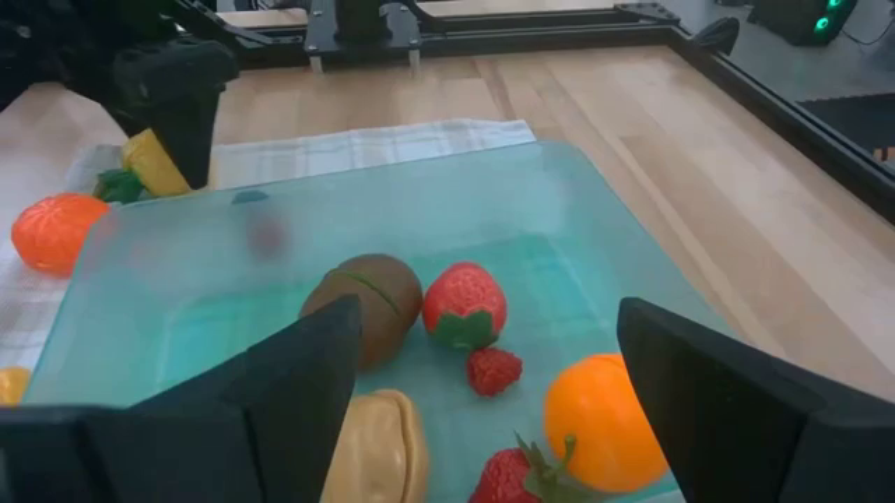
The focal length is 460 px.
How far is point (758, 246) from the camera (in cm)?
30.9
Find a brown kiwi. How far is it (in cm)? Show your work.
Location: (374, 277)
Opposite edges: (331, 271), (404, 336)
Apparent span = √((404 − 331)² + (336 − 271)²) = 98 px
Real span ≈ 4.8 cm
Depth = focal length × real span ÷ apparent span = 460 × 4.8 ÷ 98 = 22.5 cm
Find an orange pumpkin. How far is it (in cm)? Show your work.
Location: (51, 228)
Opposite edges: (31, 267), (73, 195)
Apparent span = √((73 − 31)² + (267 − 195)²) = 83 px
Real span ≈ 4.8 cm
Depth = focal length × real span ÷ apparent span = 460 × 4.8 ÷ 83 = 26.6 cm
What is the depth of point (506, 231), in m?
0.306
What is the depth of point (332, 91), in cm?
46.1
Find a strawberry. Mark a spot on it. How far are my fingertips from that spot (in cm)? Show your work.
Where the fingertips would meet: at (489, 328), depth ≈ 10.9 cm
Strawberry: at (492, 363), depth ≈ 21.9 cm
Forward = object depth − fingertip depth = 21.9 − 10.9 = 11.0 cm
Right of the fingertips ≈ 1.3 cm
Down from the fingertips ≈ 3.6 cm
Straight-line distance = √(forward² + right² + down²) = √(11.0² + 1.3² + 3.6²) = 11.6 cm
